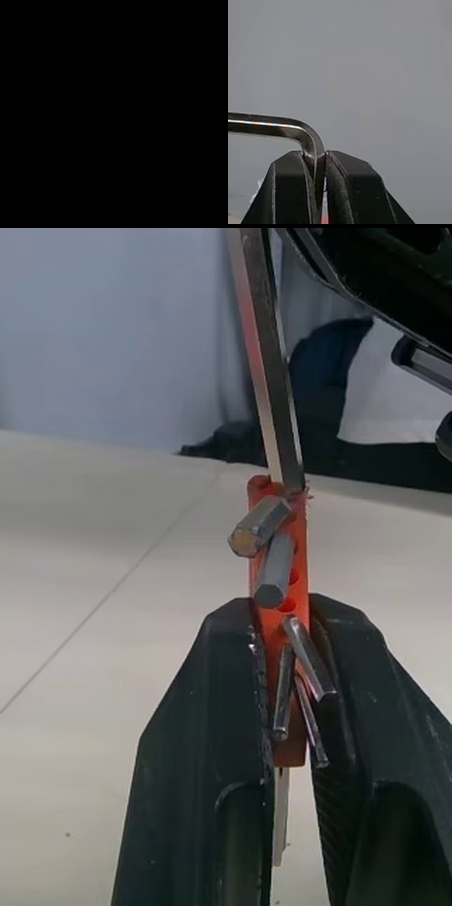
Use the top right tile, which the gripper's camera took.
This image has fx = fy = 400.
(1) Has point (307, 186) got more than 10 cm of space between it and the camera? Reply YES or NO.
Solution: NO
(2) Estimate the distance from the camera to point (305, 173).
Solution: Depth: 8.1 cm.
(3) What's the 3D distance point (305, 173) to the loose hex key at (273, 123)?
Solution: Looks like 2.1 cm.
(4) Does point (364, 212) lie farther from the camera than the loose hex key at (273, 123)? Reply YES or NO.
Solution: NO
